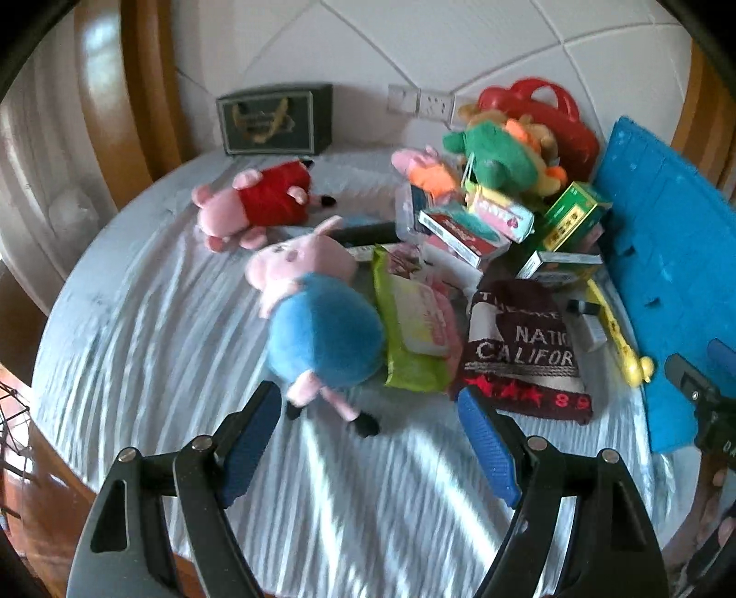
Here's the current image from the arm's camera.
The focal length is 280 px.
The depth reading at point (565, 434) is 24.6 cm.
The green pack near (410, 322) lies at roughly 27.1 cm from the camera.
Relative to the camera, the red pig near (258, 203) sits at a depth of 36.6 cm.
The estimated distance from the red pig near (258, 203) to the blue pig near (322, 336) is 25.8 cm.
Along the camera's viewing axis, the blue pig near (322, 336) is 22.2 cm out.
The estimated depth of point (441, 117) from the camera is 56.9 cm.
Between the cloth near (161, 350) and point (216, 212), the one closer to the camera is the cloth near (161, 350).
